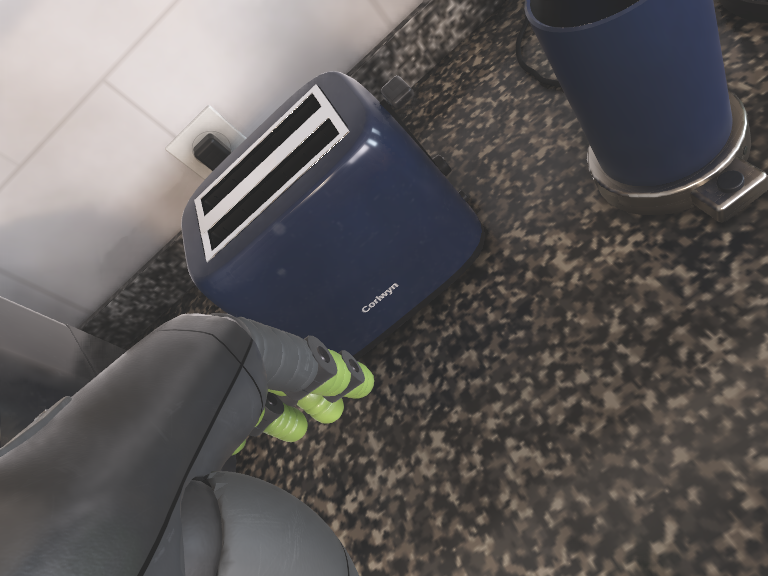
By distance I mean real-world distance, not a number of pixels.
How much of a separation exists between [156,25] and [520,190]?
17.63 inches

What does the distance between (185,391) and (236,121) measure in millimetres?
683

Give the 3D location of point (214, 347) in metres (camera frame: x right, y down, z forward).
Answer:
(-0.037, 0.013, 0.121)

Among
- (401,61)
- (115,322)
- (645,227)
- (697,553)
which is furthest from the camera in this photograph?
(115,322)

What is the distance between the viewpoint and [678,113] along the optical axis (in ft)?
1.265

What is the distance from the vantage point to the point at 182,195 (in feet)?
2.506

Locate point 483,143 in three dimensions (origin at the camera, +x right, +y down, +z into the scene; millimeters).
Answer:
(114, -165, 630)

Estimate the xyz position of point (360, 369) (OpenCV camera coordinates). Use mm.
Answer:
(-9, 31, 210)

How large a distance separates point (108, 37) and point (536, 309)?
549mm

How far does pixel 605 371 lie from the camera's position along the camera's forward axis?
1.401 ft

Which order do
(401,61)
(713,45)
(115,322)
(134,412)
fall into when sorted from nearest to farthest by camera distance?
(134,412) < (713,45) < (401,61) < (115,322)

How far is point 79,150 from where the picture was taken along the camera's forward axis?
0.680 m

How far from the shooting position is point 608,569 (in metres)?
0.364

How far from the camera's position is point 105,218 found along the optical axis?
746 mm

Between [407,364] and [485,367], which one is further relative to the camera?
[407,364]

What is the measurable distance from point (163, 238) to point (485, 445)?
564 mm

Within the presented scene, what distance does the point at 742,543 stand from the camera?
331 mm

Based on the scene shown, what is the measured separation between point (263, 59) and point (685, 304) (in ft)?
1.811

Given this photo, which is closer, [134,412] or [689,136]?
[134,412]

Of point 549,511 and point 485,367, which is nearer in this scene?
point 549,511

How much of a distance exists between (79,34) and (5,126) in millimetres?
141

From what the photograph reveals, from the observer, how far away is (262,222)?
1.479 ft

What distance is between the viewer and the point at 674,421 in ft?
1.258
